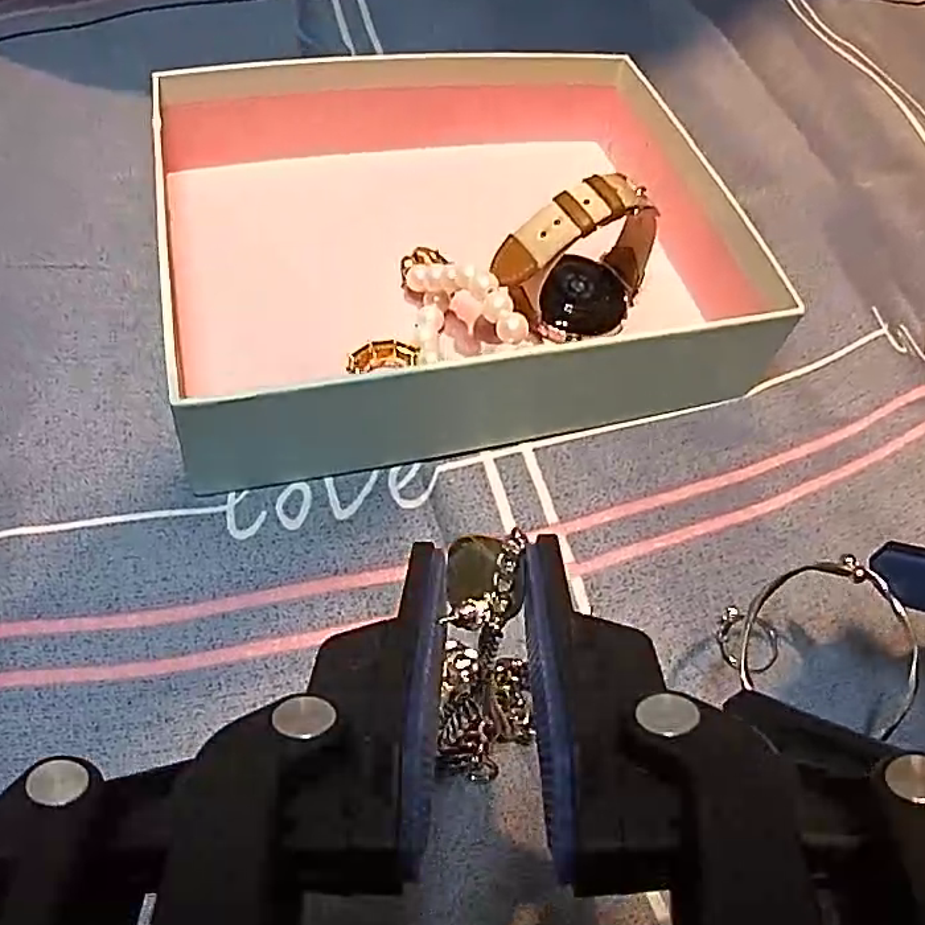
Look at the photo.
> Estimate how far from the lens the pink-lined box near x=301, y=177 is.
It's roughly 32 centimeters from the lens.
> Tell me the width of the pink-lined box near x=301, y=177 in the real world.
I'd estimate 22 centimeters.
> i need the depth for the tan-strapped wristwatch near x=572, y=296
The camera is 30 centimeters from the tan-strapped wristwatch near x=572, y=296.
